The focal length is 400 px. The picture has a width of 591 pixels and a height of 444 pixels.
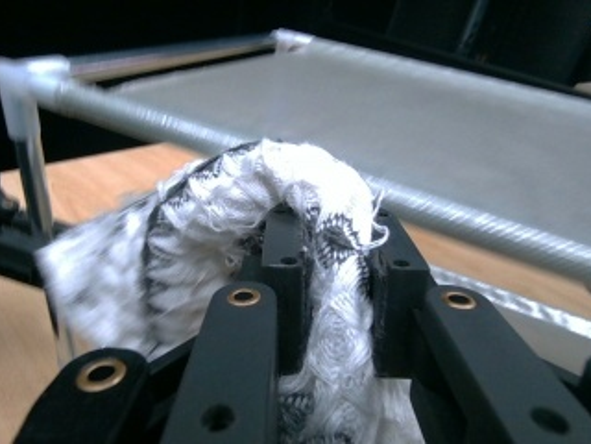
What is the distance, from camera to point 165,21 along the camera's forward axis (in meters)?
1.17

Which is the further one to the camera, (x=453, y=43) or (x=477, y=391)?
(x=453, y=43)

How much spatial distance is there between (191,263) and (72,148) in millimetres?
1229

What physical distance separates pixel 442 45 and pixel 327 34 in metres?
0.60

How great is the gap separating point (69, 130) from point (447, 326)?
1.26m

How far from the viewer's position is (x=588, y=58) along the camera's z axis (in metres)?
1.35

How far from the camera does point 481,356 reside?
5.9 centimetres

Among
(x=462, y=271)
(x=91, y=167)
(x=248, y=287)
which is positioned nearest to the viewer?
(x=248, y=287)

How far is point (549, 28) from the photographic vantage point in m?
1.43

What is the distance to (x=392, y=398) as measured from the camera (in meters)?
0.08

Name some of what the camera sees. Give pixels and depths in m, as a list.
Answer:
- cloth (301, 213): 0.091 m

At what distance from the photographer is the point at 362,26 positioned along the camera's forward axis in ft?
4.71

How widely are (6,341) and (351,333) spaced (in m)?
0.29

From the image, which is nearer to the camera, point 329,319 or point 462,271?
point 329,319

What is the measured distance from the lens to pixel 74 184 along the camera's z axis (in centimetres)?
45.0

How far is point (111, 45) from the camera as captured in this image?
3.559 feet

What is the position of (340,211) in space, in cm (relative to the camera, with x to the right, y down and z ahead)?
(1.0, -0.2, 8.9)

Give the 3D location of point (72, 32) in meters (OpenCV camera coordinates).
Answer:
(-0.561, -0.478, 1.004)
